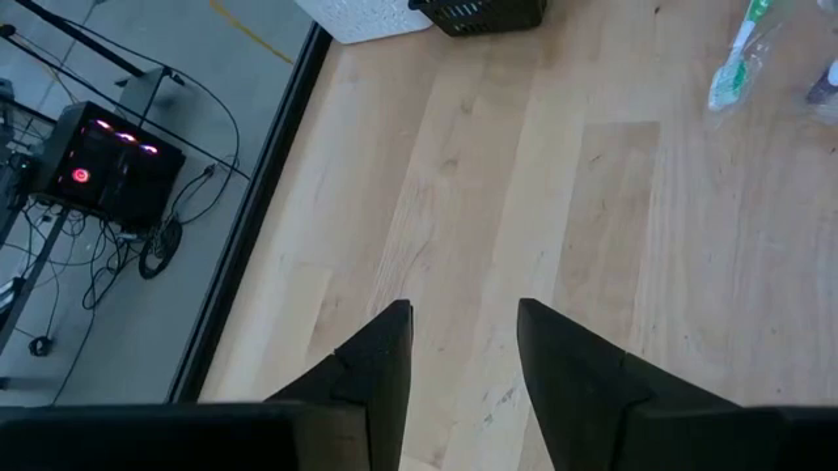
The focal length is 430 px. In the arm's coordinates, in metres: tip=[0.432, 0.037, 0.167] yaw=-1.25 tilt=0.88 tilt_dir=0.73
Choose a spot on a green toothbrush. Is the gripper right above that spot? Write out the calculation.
Green toothbrush: at (731, 77)
Going straight down, the gripper lands at: (567, 383)
Offset right in the image: about 0.126 m
Offset up in the image: about 0.172 m
Image right, in the arm's axes = (cos(yaw), sin(yaw)) = (cos(-1.25), sin(-1.25)) = (0.315, -0.949)
Image up, in the arm's axes = (-sin(yaw), cos(yaw)) = (0.949, 0.315)
Move = offset right * image right + offset up * image up = 0.126 * (0.315, -0.949) + 0.172 * (0.949, 0.315) = (0.203, -0.065) m
New position = tip + move = (0.432, 0.037) + (0.203, -0.065) = (0.635, -0.028) m
Length of the move = sqrt(0.203^2 + (-0.065)^2) = 0.213 m
Lined up (within 0.02 m)? 0.213 >= 0.02, so no
